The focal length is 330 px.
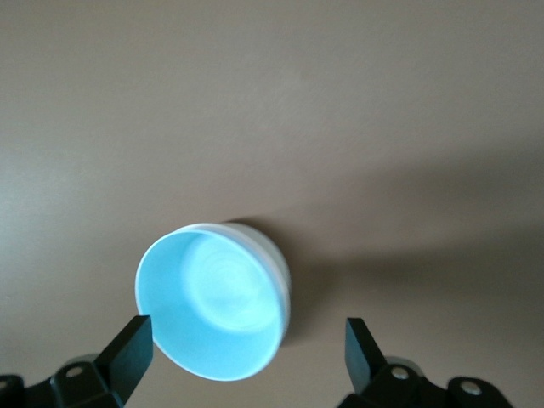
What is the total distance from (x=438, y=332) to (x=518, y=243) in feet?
0.286

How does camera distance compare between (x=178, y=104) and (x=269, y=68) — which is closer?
(x=269, y=68)

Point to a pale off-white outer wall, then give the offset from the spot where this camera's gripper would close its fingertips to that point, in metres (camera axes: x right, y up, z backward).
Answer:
(280, 268), offset (0.015, 0.011, -0.092)

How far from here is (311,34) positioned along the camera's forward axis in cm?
23.6

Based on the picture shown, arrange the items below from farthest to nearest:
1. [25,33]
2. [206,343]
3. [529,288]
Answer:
1. [25,33]
2. [206,343]
3. [529,288]

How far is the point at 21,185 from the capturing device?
35.3 centimetres

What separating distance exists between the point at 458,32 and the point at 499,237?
0.457 feet

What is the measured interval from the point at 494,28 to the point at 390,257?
164mm

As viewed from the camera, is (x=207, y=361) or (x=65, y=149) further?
(x=65, y=149)

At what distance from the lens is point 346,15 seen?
227 mm

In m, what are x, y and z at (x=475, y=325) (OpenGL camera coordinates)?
(0.149, -0.090, -0.242)

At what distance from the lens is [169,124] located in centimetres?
28.5

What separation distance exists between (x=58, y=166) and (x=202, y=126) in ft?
0.563

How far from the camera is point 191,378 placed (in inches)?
13.17

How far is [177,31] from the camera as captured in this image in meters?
0.265

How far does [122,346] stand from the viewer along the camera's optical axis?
12.1cm

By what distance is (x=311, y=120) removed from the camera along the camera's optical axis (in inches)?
9.77

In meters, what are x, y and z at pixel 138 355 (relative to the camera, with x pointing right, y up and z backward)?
(-0.055, -0.062, -0.134)
